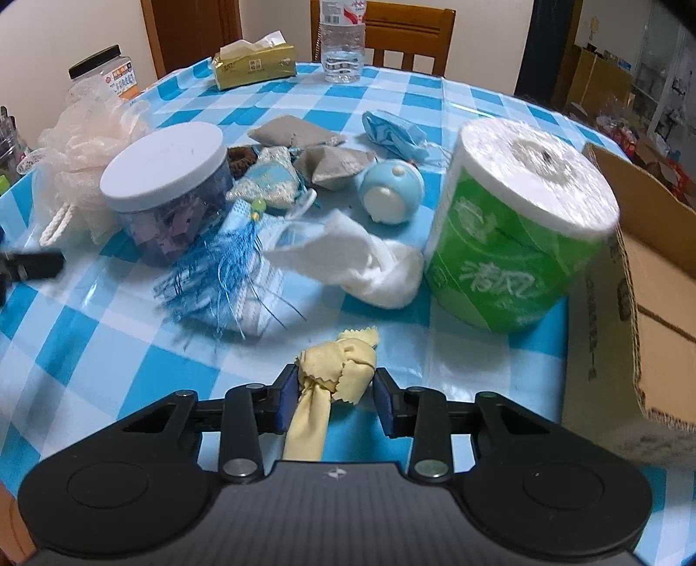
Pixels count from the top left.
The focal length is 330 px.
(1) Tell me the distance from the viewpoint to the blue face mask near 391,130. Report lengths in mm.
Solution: roughly 275 mm
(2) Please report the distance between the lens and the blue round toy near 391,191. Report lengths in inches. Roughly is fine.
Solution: roughly 8 in
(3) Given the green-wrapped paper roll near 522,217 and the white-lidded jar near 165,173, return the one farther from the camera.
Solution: the white-lidded jar
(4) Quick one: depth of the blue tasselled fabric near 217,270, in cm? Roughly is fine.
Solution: roughly 18 cm
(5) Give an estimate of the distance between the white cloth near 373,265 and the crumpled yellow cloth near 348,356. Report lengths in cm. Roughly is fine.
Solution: roughly 5 cm
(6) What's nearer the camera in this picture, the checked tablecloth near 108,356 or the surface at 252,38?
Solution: the checked tablecloth near 108,356
